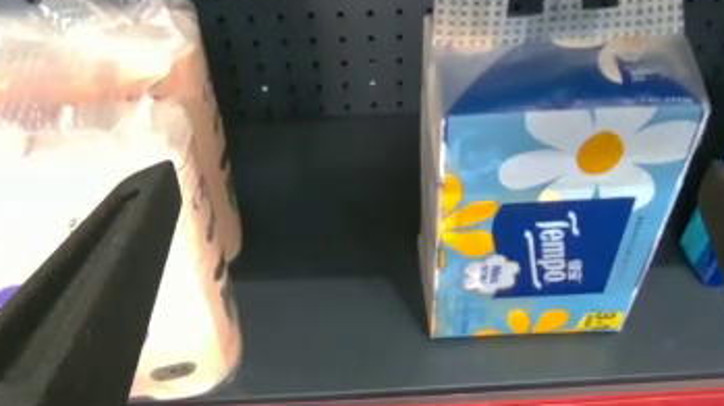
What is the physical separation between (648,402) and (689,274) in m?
0.11

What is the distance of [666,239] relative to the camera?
1.717 feet

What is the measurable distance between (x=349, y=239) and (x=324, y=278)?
0.04 meters

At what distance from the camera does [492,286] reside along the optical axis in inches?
16.75

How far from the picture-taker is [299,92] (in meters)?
0.61

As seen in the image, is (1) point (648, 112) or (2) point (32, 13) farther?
(2) point (32, 13)

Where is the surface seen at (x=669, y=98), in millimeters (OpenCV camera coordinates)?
(150, -51, 331)

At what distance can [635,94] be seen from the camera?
33.2 centimetres

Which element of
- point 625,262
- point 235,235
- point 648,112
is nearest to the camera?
point 648,112

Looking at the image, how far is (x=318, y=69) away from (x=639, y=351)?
34.1cm

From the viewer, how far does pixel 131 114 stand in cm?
34.8

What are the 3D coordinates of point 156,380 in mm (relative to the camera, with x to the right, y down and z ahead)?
(-126, 110, 428)

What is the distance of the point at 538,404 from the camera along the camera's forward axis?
446 millimetres

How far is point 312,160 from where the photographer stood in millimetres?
589

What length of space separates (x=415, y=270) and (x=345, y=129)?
16.4cm

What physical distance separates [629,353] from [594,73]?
0.22 metres

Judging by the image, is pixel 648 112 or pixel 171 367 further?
pixel 171 367

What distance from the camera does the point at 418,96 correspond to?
620mm

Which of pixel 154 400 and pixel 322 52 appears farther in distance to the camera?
pixel 322 52

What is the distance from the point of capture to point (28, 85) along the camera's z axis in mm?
380

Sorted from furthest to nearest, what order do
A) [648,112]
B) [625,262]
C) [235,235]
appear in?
[235,235] → [625,262] → [648,112]

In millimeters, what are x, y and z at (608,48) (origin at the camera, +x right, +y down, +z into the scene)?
(127, -79, 350)

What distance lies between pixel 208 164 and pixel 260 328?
0.13m
